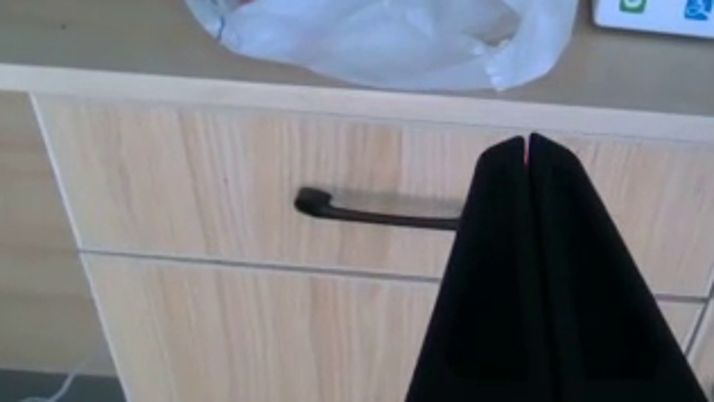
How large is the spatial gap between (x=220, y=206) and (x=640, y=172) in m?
0.290

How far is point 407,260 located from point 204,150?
0.159 meters

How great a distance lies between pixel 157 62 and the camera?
474 millimetres

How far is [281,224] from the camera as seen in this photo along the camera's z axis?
21.09 inches

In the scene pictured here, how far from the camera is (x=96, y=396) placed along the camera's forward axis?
150.3cm

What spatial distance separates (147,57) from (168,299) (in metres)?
0.209

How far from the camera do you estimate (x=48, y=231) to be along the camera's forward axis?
4.322 ft

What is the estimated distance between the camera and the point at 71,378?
1537 mm

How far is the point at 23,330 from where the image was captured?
4.928ft

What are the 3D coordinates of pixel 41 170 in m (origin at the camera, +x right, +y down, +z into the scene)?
(-0.474, -0.046, 1.221)

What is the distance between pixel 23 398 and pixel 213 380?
1.009 metres

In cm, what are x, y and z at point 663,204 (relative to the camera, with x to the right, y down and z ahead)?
(20.6, 0.3, 46.4)

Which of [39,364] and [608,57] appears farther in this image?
[39,364]

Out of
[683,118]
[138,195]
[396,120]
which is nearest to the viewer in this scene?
[683,118]

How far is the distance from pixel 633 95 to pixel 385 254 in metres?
0.208

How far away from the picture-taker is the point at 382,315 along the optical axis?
0.571m

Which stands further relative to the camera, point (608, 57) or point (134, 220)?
point (134, 220)

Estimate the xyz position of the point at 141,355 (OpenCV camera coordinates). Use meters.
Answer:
(-0.176, 0.131, 0.654)

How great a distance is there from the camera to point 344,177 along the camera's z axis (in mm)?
500

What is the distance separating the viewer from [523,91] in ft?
1.449

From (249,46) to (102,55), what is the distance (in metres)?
0.102

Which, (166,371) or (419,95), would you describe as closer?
(419,95)

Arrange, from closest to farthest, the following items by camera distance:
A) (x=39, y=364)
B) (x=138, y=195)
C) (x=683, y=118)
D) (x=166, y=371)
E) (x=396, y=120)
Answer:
(x=683, y=118)
(x=396, y=120)
(x=138, y=195)
(x=166, y=371)
(x=39, y=364)
